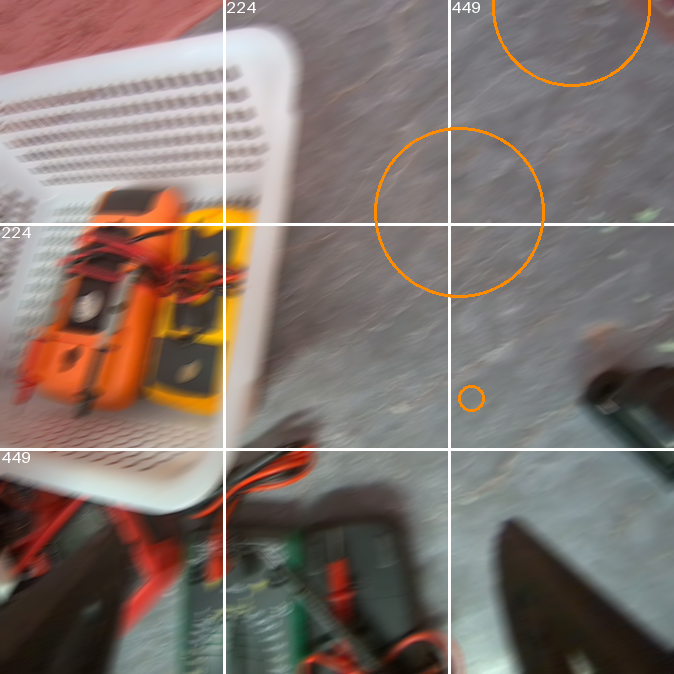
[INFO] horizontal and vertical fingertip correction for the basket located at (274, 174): Left 1.8 cm / up 6.8 cm.
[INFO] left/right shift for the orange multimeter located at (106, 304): Left 14.8 cm.
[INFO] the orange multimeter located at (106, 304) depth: 27.7 cm.
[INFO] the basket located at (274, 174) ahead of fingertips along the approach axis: 14.9 cm.
